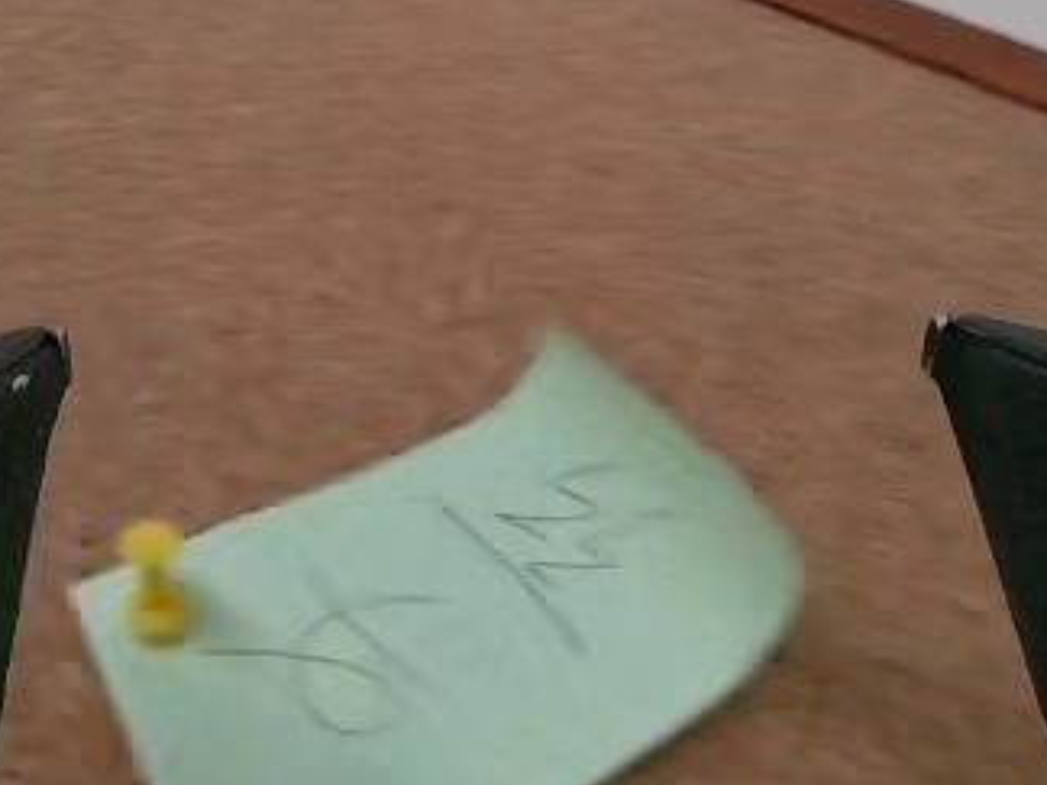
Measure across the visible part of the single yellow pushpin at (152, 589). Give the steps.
Physical size ≈ 1.4 cm
Edges: (148, 518), (156, 643)
Size in pixels = √((156 - 148)² + (643 - 518)²) = 125 px
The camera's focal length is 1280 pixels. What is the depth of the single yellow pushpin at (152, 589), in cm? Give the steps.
Depth = focal length × physical size / size in pixels = 1280 × 1.4 / 125 = 14.3 cm
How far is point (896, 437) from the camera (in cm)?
16.7
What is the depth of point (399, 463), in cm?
16.2
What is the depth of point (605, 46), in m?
0.241
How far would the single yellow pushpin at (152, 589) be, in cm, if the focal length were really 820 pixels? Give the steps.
Depth = focal length × physical size / size in pixels = 820 × 1.4 / 125 = 9.2 cm
